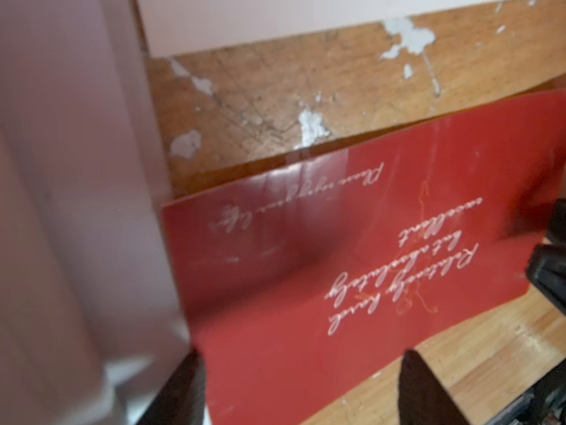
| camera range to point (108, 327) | 0.084 m |
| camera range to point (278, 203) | 0.089 m |
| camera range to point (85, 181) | 0.067 m |
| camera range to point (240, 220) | 0.087 m |
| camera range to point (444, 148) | 0.106 m |
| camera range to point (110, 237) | 0.074 m |
